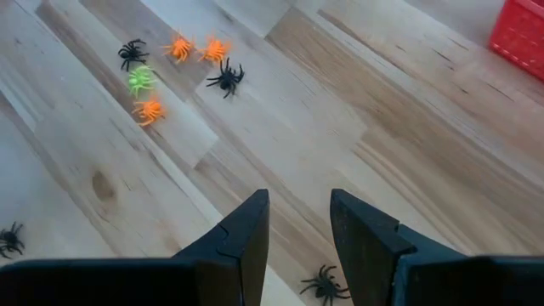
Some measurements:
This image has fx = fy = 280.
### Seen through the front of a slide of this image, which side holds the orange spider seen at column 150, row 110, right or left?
left

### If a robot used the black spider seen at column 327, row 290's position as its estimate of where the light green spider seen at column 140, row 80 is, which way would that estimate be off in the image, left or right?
right

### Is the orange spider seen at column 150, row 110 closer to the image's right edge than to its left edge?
no

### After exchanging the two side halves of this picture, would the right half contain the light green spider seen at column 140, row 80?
yes

